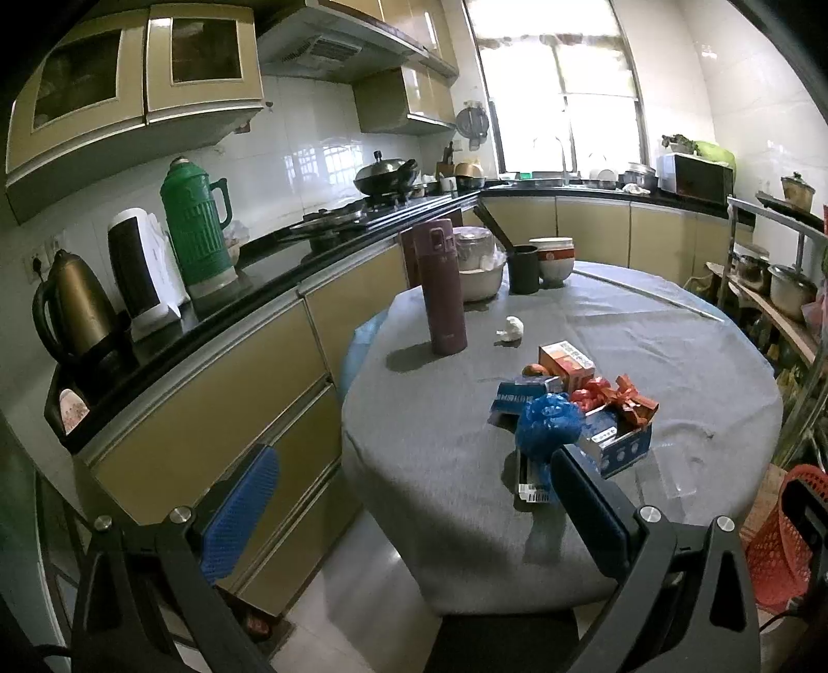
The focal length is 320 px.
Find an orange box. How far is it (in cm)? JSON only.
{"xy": [562, 358], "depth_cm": 40.1}
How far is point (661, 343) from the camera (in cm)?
45.0
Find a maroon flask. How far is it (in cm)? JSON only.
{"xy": [435, 248], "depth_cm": 44.6}
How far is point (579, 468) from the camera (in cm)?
8.7
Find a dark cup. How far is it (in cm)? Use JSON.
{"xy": [524, 267], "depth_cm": 68.2}
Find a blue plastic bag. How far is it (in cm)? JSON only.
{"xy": [550, 421], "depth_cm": 27.6}
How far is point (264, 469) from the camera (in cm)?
9.4
